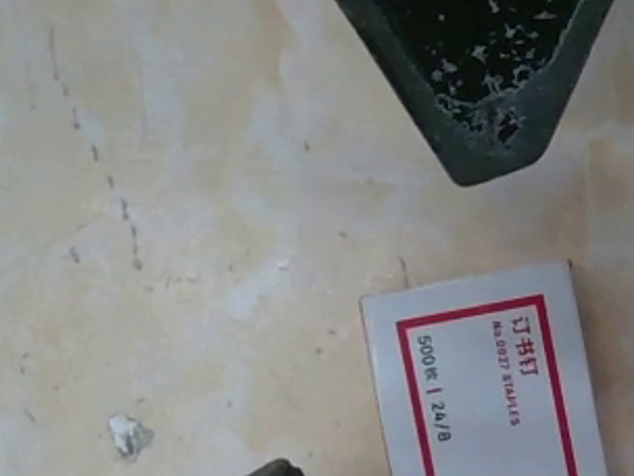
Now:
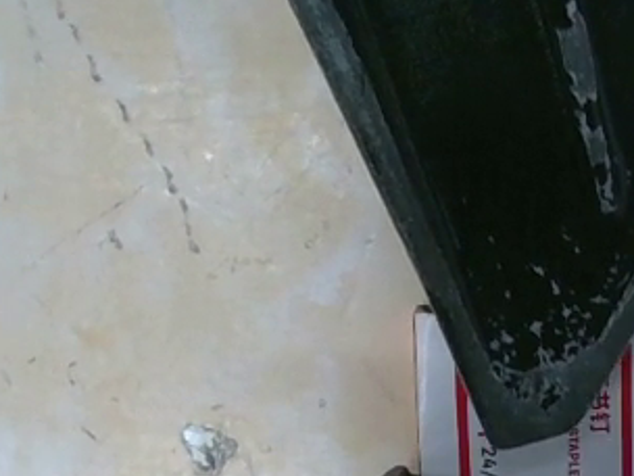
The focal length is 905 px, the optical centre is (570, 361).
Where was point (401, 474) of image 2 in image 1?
[279, 468]
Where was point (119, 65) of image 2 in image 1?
[96, 117]
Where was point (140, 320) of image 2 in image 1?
[86, 322]
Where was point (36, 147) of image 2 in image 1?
[21, 176]
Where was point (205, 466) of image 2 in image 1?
[124, 452]
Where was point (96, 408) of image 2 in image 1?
[40, 394]
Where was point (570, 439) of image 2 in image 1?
moved
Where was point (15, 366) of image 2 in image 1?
out of view
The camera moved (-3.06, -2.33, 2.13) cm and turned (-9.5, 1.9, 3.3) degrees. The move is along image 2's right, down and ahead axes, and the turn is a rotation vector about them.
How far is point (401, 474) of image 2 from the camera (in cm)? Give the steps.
Same point in image 1: (279, 468)
Lens distortion: small
Corrected for the turn = (279, 468) rotated by (9.5, -1.9, -3.3) degrees = (250, 335)
Shift in x = 250 − 401 = -151 px
Pixels from centre = 250 − 570 = -320 px
Depth = (focal length × move right − pixels from centre × move ahead) / shift = (905 × (-3.06) − (-320) × 2.13) / (-151) = (-2769.3 − (-681.6)) / (-151) = -2087.7 / (-151) = 13.8 cm
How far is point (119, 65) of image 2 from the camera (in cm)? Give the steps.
Same point in image 1: (96, 117)
Lens distortion: small
Corrected for the turn = (96, 117) rotated by (9.5, -1.9, -3.3) degrees = (8, -28)
Shift in x = 8 − 119 = -111 px
Pixels from centre = 8 − 570 = -562 px
Depth = (focal length × move right − pixels from centre × move ahead) / shift = (905 × (-3.06) − (-562) × 2.13) / (-111) = (-2769.3 − (-1197.06)) / (-111) = -1572.24 / (-111) = 14.2 cm
